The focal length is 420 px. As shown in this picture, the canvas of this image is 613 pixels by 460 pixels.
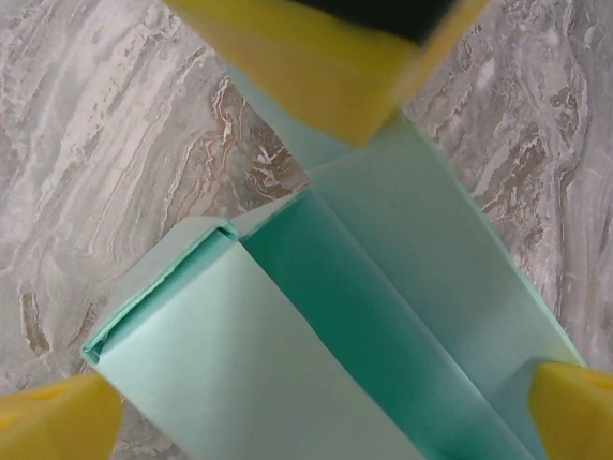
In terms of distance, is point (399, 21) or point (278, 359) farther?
point (278, 359)

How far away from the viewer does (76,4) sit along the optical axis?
6.79 inches

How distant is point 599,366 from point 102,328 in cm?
46.3

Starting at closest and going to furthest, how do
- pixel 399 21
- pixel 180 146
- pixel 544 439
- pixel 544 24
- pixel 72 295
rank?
pixel 399 21, pixel 544 439, pixel 72 295, pixel 180 146, pixel 544 24

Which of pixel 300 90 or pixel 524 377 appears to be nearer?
pixel 300 90

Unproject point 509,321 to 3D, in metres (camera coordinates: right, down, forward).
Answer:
(0.043, 0.019, 0.088)

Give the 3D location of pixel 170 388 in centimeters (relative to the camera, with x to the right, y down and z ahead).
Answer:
(-2.8, 3.3, 8.9)

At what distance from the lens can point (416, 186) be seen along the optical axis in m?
0.078

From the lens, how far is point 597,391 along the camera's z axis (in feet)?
0.241

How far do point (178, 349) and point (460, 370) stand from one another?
69mm

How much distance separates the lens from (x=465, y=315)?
9.3 cm

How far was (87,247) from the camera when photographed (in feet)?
0.566

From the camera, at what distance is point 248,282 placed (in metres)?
0.093

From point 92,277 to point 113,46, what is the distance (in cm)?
9.8

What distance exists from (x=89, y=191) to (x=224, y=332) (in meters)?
0.115

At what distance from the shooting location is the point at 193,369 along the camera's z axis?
0.296 feet

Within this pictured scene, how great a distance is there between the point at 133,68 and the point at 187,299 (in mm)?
136

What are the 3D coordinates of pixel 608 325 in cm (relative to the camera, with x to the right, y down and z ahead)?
(30.2, 9.6, 40.5)

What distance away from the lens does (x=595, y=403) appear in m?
0.072

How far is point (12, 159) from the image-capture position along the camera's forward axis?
16.0 centimetres

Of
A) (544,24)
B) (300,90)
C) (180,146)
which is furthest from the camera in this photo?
(544,24)

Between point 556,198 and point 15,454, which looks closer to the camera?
point 15,454

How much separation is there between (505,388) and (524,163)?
11.21 inches
